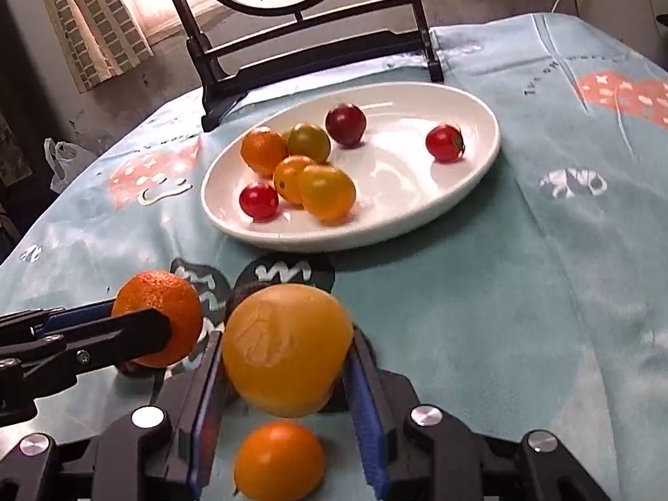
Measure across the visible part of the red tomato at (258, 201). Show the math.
Actual size ≈ 3.1 cm
Edges: (239, 201), (278, 201)
Apparent size = 278 - 239 = 39 px
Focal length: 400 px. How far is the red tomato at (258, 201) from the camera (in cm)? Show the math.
Distance from the camera = focal length × actual size / apparent size = 400 × 3.1 / 39 = 31.8 cm
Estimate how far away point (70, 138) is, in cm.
156.5
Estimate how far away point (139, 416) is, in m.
0.076
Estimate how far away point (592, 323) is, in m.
0.149
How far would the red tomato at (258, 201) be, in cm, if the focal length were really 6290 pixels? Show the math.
Distance from the camera = focal length × actual size / apparent size = 6290 × 3.1 / 39 = 500.0 cm
